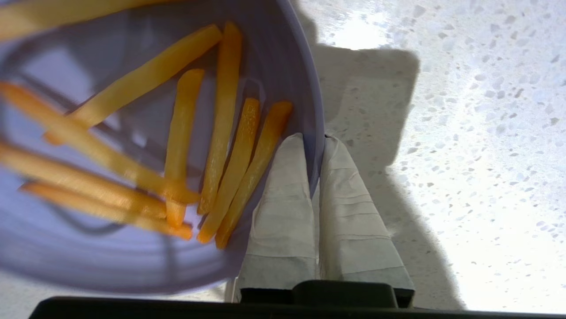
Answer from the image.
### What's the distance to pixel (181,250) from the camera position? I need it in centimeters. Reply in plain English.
Pixel (181,250) lies at roughly 17 centimeters from the camera.

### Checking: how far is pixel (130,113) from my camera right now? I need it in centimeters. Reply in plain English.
Measured from the camera, pixel (130,113) is 13 centimeters away.

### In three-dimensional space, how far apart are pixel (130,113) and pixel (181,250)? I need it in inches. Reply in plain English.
Taking depth into account, pixel (130,113) and pixel (181,250) are 3 inches apart.

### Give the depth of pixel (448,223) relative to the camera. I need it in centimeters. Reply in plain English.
In this image, the depth of pixel (448,223) is roughly 16 centimeters.

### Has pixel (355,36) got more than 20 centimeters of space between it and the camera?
no

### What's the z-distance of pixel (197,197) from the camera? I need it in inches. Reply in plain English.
Pixel (197,197) has a depth from the camera of 6 inches.

